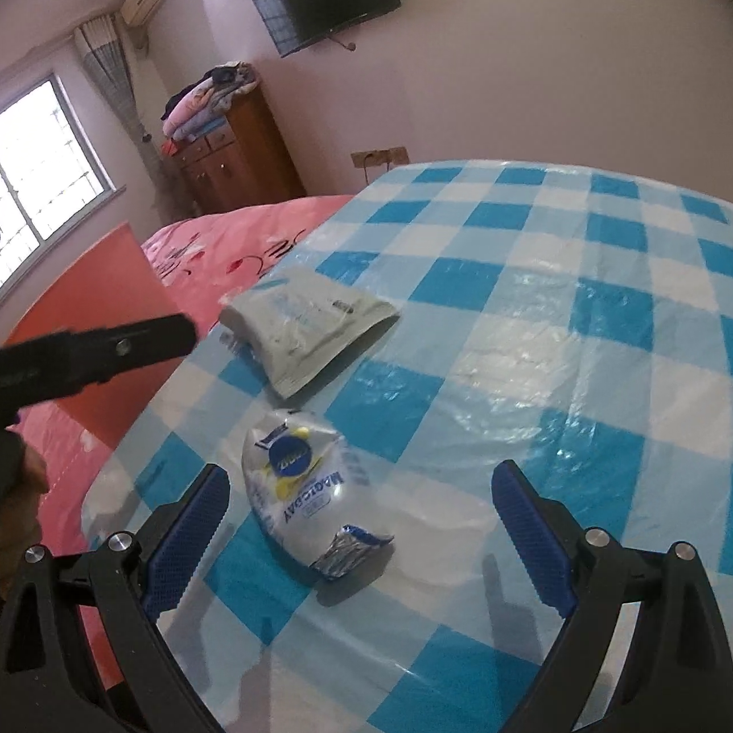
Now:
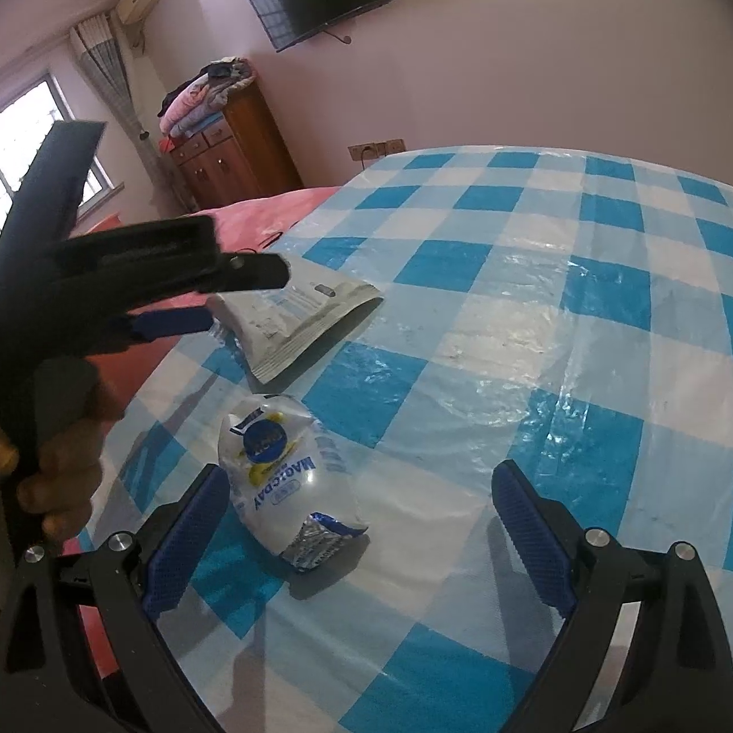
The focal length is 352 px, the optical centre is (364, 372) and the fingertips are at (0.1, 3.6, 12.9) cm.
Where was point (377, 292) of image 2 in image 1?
[393, 309]
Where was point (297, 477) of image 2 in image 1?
[327, 491]
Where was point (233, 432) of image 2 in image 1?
[258, 446]
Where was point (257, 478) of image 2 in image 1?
[284, 492]
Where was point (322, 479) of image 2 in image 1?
[350, 493]
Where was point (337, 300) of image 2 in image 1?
[355, 317]
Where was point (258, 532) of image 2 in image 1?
[287, 543]
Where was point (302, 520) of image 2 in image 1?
[334, 532]
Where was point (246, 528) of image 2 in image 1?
[274, 539]
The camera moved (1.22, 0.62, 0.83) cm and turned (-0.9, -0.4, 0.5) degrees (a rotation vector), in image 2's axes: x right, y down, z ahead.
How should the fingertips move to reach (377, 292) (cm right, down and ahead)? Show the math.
In image 1: (393, 309)
Lens distortion: small
With the camera's turn undone = (393, 309) rotated by (0.9, 0.4, -0.5) degrees = (395, 303)
Disparity in x = 395 - 377 = 18 px
Pixels from centre = 395 - 364 = 31 px
Depth = (focal length * move right - pixels from centre * move ahead) / disparity = (352 * 1.22 - 31 * 0.83) / 18 = (429.44 - 25.73) / 18 = 403.71 / 18 = 22.4 cm
Right of the camera = (x - centre x) * depth / focal length = (377 - 364) * 22.4 / 352 = 0.8 cm
Down from the camera = (y - centre y) * depth / focal length = (292 - 372) * 22.4 / 352 = -5.1 cm
From the fingertips = (right, down, depth) - fingertips = (0.8, -5.1, 22.4) - (0.1, 3.6, 12.9) = (0.7, -8.7, 9.5) cm
Between the fingers? no
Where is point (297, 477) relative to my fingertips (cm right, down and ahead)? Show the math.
In image 1: (327, 491)
Lens distortion: small
With the camera's turn undone = (327, 491) rotated by (0.9, 0.4, -0.5) degrees = (331, 485)
Disparity in x = 331 - 297 = 34 px
Pixels from centre = 331 - 364 = -33 px
Depth = (focal length * move right - pixels from centre * move ahead) / disparity = (352 * 1.22 - (-33) * 0.83) / 34 = (429.44 - (-27.39)) / 34 = 456.83 / 34 = 13.4 cm
Right of the camera ≈ -2.7 cm
Down from the camera ≈ 4.2 cm
From the fingertips = (right, down, depth) - fingertips = (-2.7, 4.2, 13.4) - (0.1, 3.6, 12.9) = (-2.8, 0.6, 0.5) cm
Between the fingers? maybe
